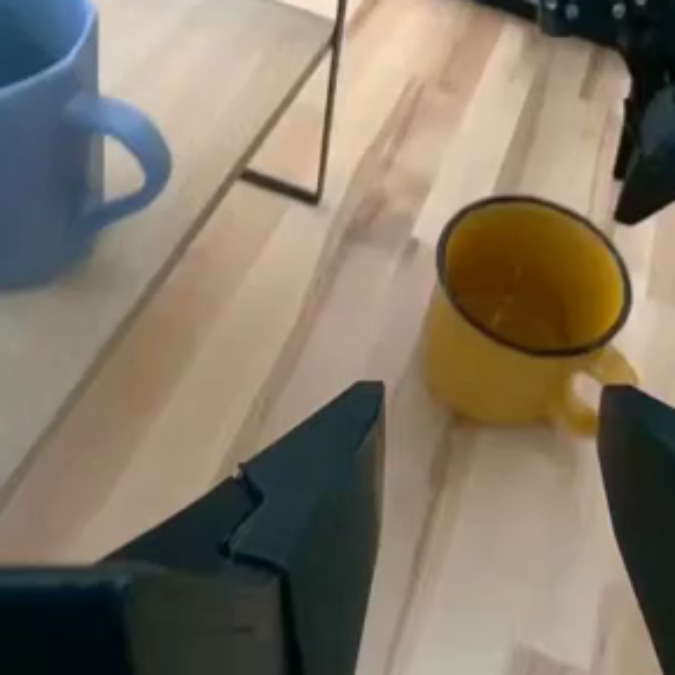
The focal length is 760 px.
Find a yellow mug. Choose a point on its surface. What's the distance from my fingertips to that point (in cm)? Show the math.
Where the fingertips would meet: at (497, 415), depth ≈ 11.0 cm
Yellow mug: at (531, 300), depth ≈ 51.7 cm
Forward = object depth - fingertip depth = 51.7 - 11.0 = 40.7 cm
Right of the fingertips ≈ 6.1 cm
Down from the fingertips ≈ -0.7 cm
Total distance = √(forward² + right² + down²) = √(40.7² + 6.1² + (-0.7)²) = 41.2 cm
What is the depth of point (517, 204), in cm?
46.5
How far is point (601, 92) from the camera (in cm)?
78.8
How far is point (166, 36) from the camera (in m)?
0.41
